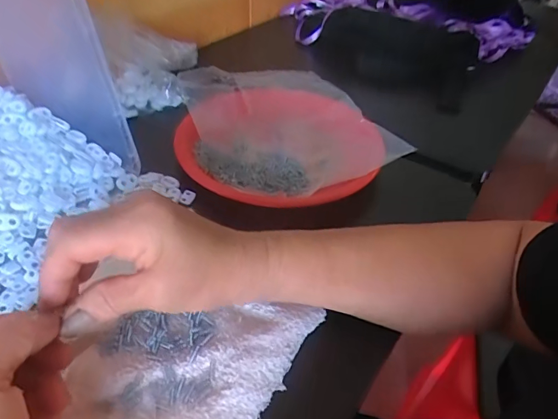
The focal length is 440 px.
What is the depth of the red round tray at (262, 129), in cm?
50.2
